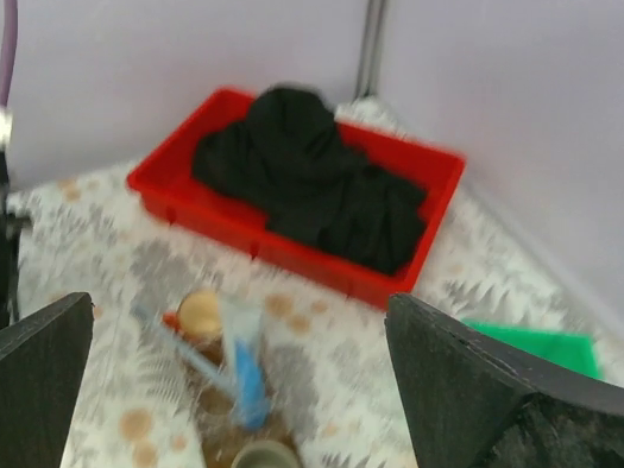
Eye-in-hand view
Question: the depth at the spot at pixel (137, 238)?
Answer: Around 75.9 cm.

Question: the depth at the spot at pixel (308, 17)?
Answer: Around 90.4 cm.

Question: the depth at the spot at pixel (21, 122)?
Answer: Around 77.8 cm.

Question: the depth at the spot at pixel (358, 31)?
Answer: Around 97.7 cm.

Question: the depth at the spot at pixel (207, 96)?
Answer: Around 91.4 cm.

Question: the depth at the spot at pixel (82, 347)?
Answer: Around 13.4 cm.

